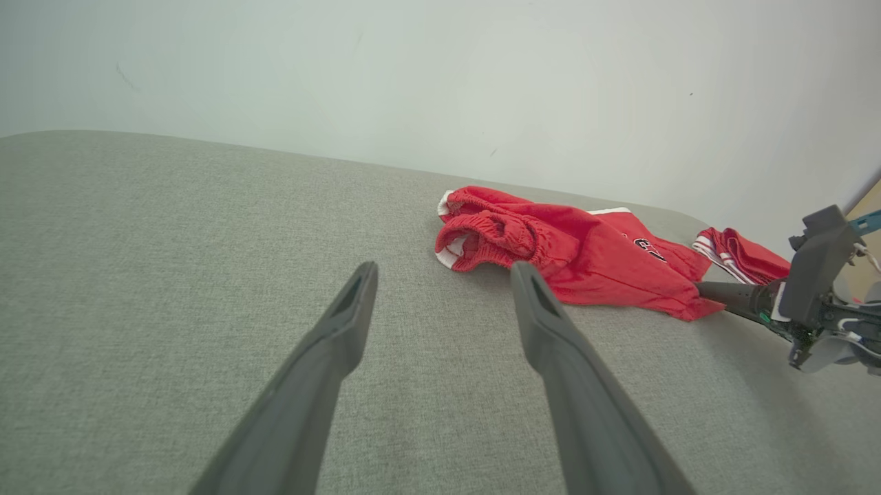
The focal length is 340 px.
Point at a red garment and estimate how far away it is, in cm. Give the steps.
Location: (603, 263)
Opposite edges: (574, 303), (587, 212)
Size in the image = sqrt((587 - 574)^2 + (303 - 212)^2) = 92 px
Real size ≈ 7.3 cm
Depth = focal length * real size / size in the image = 340 * 7.3 / 92 = 27.0 cm
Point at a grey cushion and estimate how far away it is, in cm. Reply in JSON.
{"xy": [184, 245], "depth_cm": 21.9}
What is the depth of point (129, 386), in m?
0.146
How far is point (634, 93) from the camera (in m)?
0.634
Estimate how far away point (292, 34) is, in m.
0.460
